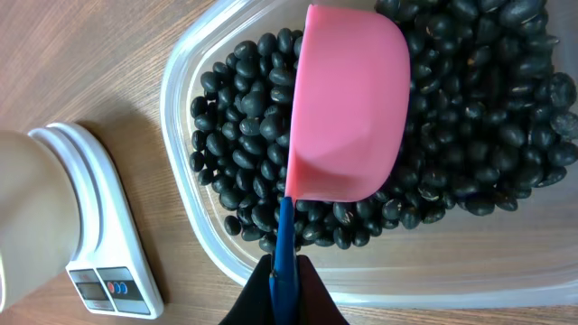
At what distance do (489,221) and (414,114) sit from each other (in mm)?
71

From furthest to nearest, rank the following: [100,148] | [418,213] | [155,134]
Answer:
[100,148], [155,134], [418,213]

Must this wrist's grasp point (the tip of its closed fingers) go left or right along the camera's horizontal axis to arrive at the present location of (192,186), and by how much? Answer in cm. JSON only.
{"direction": "left", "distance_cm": 4.3}

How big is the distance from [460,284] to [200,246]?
19.3 centimetres

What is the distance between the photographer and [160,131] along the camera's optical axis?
0.817ft

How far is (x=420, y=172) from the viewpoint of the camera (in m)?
0.116

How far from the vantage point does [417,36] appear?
0.109 m

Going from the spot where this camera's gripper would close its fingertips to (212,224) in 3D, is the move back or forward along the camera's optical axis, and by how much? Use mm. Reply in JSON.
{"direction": "forward", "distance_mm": 41}

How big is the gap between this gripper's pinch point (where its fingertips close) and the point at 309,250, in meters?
0.102

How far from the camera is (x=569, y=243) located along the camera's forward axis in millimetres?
126

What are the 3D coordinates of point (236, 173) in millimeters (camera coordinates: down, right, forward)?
(5, -22, 127)

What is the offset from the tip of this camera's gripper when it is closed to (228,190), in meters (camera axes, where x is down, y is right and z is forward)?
(-0.022, -0.025, 0.033)

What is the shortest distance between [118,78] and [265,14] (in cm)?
21.3

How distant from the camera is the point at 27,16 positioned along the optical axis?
0.327 m

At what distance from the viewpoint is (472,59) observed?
0.105m

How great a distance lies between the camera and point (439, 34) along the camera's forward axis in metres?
0.105

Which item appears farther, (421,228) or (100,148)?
(100,148)

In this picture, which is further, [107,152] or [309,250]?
[107,152]

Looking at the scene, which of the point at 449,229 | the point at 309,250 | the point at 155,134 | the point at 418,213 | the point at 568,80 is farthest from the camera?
the point at 155,134

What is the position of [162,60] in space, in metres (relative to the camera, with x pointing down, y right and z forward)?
(-0.081, -0.098, 0.231)

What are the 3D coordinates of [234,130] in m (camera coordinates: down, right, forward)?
(-0.013, -0.022, 0.124)

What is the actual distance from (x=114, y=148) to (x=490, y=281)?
1.043 ft

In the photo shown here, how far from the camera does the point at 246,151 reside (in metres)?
0.124

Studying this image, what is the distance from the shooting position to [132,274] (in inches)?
10.96

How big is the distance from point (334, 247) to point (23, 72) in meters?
0.429

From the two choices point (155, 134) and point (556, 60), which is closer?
point (556, 60)

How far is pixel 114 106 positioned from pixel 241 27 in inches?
8.63
